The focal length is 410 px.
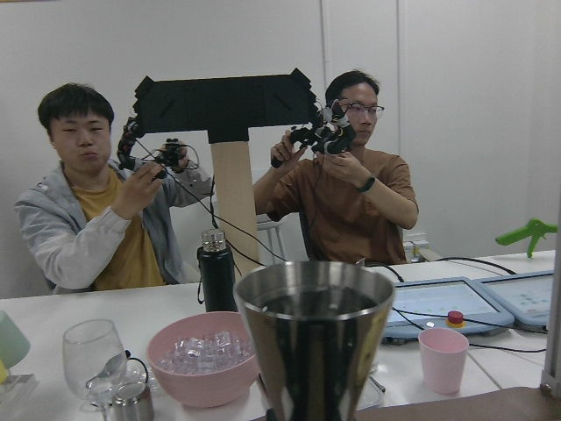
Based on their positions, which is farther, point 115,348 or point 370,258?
point 370,258

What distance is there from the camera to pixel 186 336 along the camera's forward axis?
72.0 centimetres

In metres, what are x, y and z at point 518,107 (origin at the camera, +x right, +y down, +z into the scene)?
(1.409, -0.625, 2.412)

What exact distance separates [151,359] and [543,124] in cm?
254.4

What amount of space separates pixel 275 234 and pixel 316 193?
0.56 metres

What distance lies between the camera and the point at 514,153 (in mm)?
2473

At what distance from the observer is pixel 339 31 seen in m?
2.18

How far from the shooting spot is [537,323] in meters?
0.78

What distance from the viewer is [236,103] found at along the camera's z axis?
0.96m

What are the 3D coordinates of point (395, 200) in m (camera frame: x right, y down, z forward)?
(0.367, -0.040, 1.303)

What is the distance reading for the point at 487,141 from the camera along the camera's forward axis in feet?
7.97

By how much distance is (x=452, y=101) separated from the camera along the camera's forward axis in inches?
92.20

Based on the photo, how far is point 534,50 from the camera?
7.691ft

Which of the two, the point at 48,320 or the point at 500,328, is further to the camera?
the point at 48,320

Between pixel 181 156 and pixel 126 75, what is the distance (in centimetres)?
112.7

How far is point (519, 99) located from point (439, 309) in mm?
2075

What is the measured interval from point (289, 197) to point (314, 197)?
10.2 centimetres

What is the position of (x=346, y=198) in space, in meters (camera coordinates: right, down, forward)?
(0.236, -0.051, 1.466)

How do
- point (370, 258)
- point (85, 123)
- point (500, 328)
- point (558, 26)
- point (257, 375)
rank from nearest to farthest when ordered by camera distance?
point (257, 375) → point (500, 328) → point (85, 123) → point (370, 258) → point (558, 26)

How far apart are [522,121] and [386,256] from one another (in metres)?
1.61

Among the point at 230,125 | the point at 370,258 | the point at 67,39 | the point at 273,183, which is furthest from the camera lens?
the point at 67,39

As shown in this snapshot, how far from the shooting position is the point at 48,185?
1255 mm
